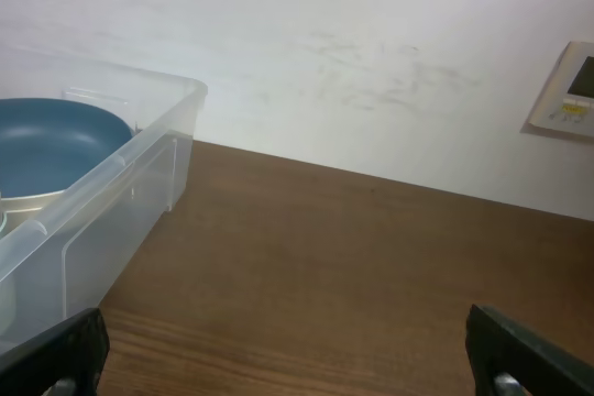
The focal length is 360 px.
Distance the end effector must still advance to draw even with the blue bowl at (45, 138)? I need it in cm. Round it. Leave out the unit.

34

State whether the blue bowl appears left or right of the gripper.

left

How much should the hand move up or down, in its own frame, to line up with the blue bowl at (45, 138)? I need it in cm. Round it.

4 down

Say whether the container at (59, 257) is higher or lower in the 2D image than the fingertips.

higher

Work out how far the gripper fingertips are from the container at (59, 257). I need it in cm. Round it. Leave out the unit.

17

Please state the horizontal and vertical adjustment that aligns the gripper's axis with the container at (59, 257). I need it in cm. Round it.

13 left, 5 down

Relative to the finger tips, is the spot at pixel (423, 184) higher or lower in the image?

higher

